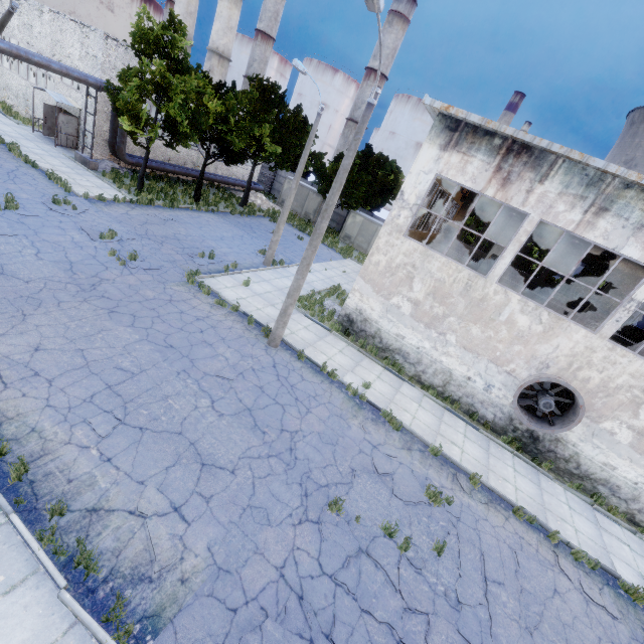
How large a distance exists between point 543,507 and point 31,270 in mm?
18868

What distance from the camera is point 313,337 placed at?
569 inches

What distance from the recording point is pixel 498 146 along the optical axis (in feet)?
37.6

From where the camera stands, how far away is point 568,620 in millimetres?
7691

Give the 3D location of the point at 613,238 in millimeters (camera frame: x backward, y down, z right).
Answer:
(-10602, -2733, 9591)

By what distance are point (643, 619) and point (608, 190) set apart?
1233 cm

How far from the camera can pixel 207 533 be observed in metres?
6.20

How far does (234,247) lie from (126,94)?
35.7 feet

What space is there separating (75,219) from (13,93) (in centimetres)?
2295

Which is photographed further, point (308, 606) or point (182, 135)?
point (182, 135)

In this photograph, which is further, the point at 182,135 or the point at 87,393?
the point at 182,135

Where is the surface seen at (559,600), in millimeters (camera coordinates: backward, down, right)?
(-8070, 6973, 5964)

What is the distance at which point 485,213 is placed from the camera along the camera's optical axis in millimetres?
27781

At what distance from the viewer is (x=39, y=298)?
9719 millimetres

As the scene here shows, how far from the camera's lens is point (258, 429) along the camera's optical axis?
883 cm

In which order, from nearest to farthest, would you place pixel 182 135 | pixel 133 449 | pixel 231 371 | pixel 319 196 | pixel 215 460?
pixel 133 449 < pixel 215 460 < pixel 231 371 < pixel 182 135 < pixel 319 196

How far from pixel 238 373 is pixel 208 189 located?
80.2ft

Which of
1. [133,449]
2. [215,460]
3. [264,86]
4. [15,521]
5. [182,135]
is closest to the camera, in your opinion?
[15,521]

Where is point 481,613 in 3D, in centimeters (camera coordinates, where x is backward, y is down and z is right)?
(-695, 628, 344)

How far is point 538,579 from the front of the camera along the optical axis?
8305mm

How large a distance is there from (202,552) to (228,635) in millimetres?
1296

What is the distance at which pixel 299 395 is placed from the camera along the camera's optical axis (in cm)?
1070
